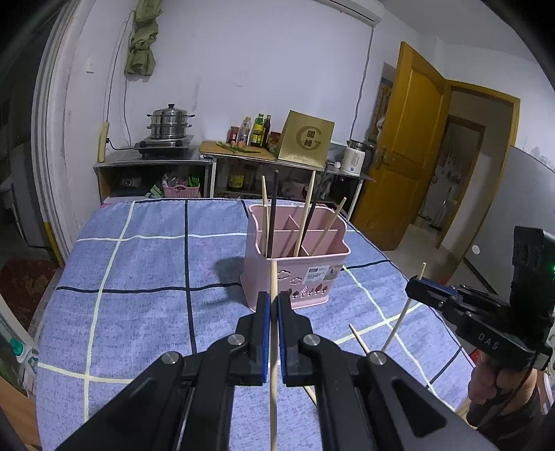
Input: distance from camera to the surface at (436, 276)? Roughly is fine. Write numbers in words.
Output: One hundred eighty-seven centimetres.
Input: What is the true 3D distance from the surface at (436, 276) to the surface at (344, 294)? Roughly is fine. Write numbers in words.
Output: Two hundred twenty-four centimetres.
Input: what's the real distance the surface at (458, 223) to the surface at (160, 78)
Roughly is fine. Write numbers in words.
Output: Three hundred seventy-one centimetres.
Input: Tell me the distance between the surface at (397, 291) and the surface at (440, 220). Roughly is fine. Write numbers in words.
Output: Four hundred fourteen centimetres.
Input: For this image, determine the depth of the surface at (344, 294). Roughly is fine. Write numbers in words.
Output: Thirty-nine centimetres.
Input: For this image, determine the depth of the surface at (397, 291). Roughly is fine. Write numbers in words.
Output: Forty-two centimetres.
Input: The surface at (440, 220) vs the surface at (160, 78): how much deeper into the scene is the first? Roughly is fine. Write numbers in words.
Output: Two hundred twenty-three centimetres.
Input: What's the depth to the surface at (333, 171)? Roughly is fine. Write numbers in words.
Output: One hundred thirty-one centimetres.
